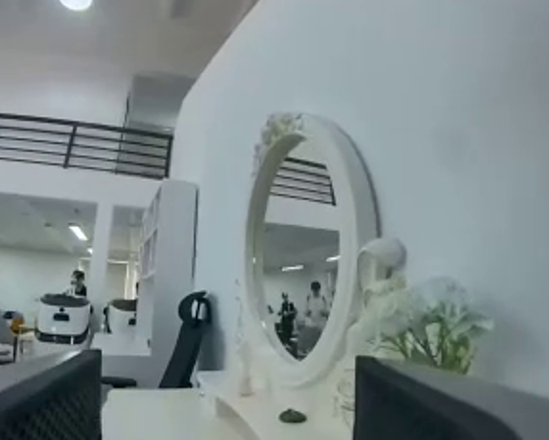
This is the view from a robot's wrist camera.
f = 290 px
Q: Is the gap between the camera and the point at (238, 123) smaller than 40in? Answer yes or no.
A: no
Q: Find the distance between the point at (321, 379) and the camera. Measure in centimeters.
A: 52.6cm
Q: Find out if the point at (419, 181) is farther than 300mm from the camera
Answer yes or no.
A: yes
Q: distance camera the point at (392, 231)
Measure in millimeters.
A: 487mm
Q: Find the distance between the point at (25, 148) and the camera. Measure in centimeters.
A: 310.3cm
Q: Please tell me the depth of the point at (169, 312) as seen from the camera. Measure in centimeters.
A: 166.7cm
